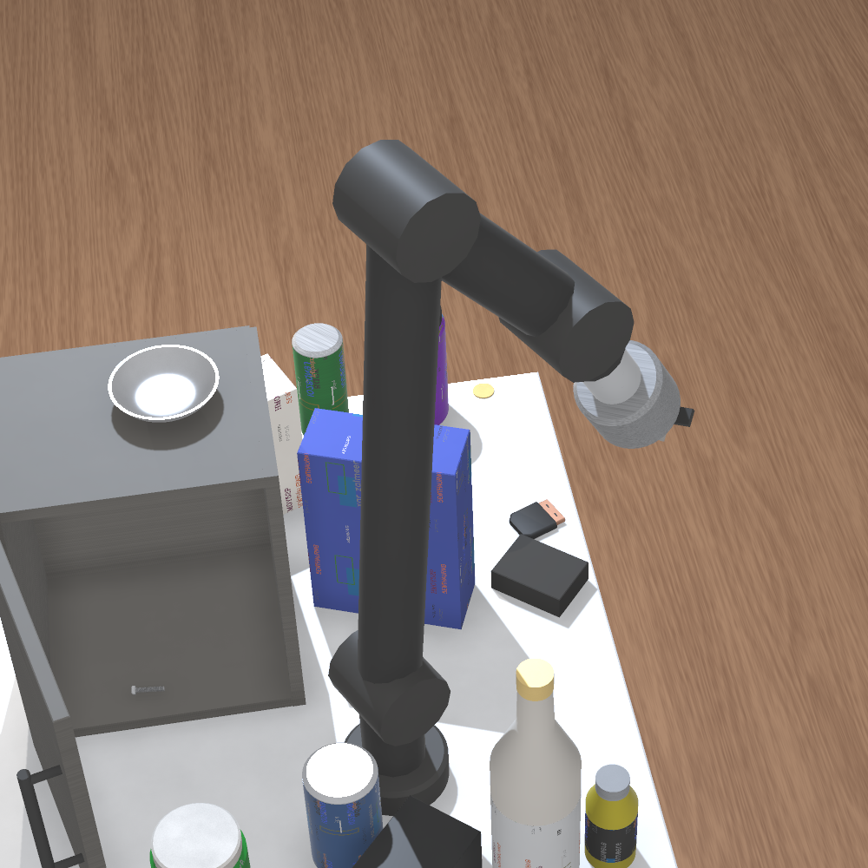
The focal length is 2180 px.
- hey which is further back, the plug at <535, 519> or the can at <341, 804>
A: the can
B: the plug
- B
- Estimate how far the plug at <535, 519> lies from the can at <341, 804> in the physical scene.
A: 32 cm
B: 21 cm
C: 14 cm
D: 48 cm
- D
- camera to pixel <588, 850> distance pls
A: 118 cm
B: 194 cm
- B
- Is pixel <417, 752> nearer to the camera than pixel <63, 42>, or the other way round?
A: pixel <417, 752>
B: pixel <63, 42>
- A
- how far is it pixel <161, 165> to the bottle at <611, 819>
A: 149 cm
B: 224 cm
- B
- Which object has the greater depth, pixel <734, 496> or the bottle at <611, 819>?
A: pixel <734, 496>
B: the bottle at <611, 819>
- A
- what's the real distance pixel <417, 752> to pixel <588, 850>
A: 77 cm
B: 37 cm
C: 161 cm
D: 18 cm
- D
- Estimate the distance between the camera and pixel <161, 165>.
A: 178 cm
B: 82 cm
C: 388 cm
- C
